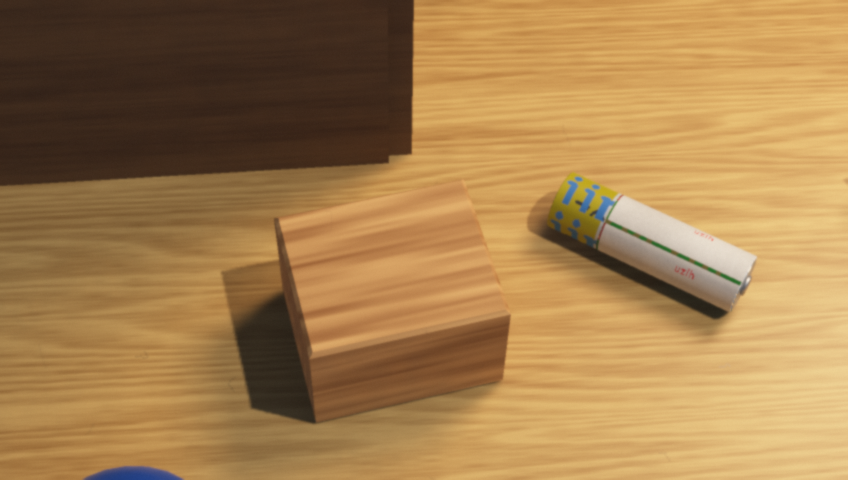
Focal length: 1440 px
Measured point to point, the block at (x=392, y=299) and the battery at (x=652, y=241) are 0.099 meters apart.
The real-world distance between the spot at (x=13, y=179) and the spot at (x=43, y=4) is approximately 0.092 meters.
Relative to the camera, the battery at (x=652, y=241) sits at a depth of 0.488 meters.
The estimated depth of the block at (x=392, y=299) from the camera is 0.444 meters.
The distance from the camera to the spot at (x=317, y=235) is 0.457 meters.
